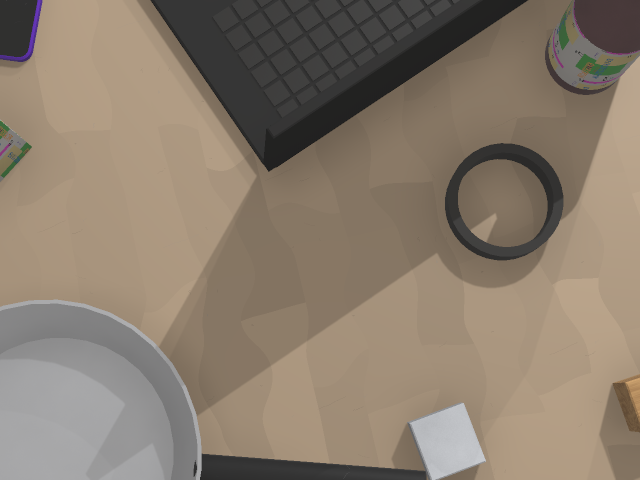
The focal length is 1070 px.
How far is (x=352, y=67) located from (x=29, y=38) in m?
0.269

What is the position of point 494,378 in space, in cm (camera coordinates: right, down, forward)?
(13.9, 11.0, 84.9)

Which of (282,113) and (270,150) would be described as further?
(282,113)

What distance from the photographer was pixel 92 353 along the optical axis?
85.1 cm

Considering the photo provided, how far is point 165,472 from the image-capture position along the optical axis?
83.7 centimetres

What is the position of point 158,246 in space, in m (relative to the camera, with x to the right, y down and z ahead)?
(-0.131, 0.005, 0.867)

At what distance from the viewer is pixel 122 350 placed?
0.843 metres

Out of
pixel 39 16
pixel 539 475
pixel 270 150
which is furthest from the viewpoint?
pixel 39 16

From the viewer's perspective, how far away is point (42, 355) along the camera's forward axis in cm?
85.1

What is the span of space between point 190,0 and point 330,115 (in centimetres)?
20.7

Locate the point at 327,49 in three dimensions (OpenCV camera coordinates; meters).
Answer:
(0.006, -0.156, 0.876)

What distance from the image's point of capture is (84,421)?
843 mm

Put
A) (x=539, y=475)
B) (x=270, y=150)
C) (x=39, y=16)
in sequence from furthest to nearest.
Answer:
(x=39, y=16), (x=539, y=475), (x=270, y=150)

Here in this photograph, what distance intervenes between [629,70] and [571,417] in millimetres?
289

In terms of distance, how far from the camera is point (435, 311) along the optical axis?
85.7cm

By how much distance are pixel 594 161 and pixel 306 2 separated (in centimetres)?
27.0

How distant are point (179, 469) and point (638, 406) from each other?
354mm

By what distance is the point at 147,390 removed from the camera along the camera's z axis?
84.6cm

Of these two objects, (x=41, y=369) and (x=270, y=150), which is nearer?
(x=270, y=150)

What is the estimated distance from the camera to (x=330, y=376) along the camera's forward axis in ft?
2.790

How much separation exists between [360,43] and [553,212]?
8.20 inches

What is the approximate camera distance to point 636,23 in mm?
741
